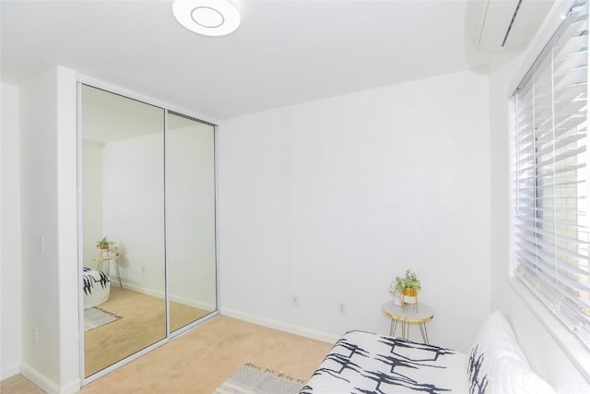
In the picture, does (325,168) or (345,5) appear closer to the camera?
(345,5)

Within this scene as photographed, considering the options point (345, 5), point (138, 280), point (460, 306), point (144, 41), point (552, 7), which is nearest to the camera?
point (552, 7)

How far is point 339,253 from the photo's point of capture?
2777 mm

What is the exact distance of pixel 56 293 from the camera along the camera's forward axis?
2.11m

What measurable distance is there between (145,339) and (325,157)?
2486mm

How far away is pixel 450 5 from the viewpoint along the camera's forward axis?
1500 mm

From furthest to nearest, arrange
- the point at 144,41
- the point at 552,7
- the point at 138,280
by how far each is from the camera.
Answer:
the point at 138,280 > the point at 144,41 > the point at 552,7

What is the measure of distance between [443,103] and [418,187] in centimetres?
72

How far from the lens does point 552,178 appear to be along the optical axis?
1.28 meters

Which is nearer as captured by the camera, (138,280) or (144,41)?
(144,41)

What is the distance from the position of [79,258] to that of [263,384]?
1.74 metres

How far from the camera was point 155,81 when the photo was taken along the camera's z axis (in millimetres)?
2396

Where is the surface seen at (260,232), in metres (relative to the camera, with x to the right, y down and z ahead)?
(-0.40, 0.41, 3.27)

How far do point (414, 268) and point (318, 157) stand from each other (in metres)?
1.37

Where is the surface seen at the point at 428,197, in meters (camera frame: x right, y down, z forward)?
(1.12, 0.00, 2.39)

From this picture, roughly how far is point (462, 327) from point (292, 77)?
2443mm

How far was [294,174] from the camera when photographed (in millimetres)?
3037

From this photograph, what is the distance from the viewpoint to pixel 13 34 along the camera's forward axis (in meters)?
1.70

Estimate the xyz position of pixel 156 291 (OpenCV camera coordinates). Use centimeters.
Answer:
(-141, 95, 287)

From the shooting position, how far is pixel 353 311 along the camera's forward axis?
2701mm

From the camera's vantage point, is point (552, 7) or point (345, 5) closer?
point (552, 7)

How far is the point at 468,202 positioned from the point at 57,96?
3.23 m

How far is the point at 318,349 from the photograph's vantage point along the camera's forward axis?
8.90 ft
